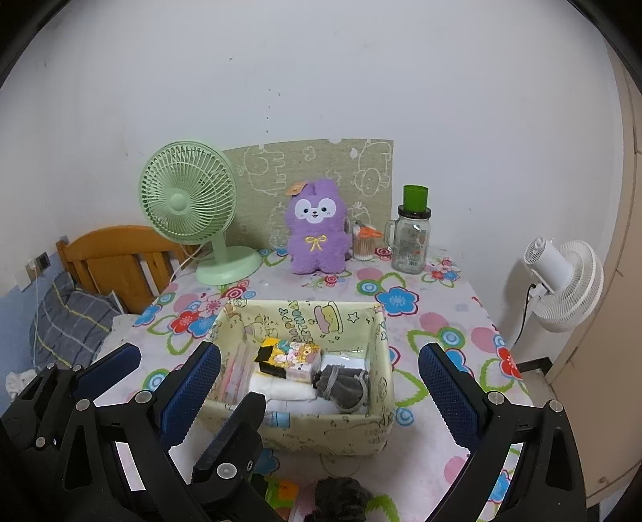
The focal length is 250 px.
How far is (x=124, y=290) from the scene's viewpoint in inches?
31.18

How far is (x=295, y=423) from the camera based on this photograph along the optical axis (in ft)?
0.554

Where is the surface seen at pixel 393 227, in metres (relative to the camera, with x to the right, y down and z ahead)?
(0.163, -0.104, 0.516)

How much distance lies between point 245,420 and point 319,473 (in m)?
0.185

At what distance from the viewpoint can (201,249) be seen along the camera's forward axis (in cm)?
70.2

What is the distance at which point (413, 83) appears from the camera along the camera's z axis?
0.423 metres

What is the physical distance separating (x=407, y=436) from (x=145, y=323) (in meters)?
0.508

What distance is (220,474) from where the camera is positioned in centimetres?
6.0

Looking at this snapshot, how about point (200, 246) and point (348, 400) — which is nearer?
point (348, 400)

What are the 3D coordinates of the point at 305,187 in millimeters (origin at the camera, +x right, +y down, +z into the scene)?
(-31, -208, 560)

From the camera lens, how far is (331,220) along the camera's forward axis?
1.721 ft

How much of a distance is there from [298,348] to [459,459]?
0.787ft

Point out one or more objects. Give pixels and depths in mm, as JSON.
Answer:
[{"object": "flowered tablecloth", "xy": [441, 321], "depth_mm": 383}, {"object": "purple plush", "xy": [317, 227], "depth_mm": 518}, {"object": "fabric basket", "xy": [372, 436], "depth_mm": 175}, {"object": "cartoon-printed pack", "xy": [292, 356], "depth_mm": 283}]

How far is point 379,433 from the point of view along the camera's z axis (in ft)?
0.562

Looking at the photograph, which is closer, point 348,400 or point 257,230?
point 348,400

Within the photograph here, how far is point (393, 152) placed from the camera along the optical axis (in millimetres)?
526

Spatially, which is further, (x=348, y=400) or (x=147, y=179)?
(x=147, y=179)

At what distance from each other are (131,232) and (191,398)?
2.785 feet
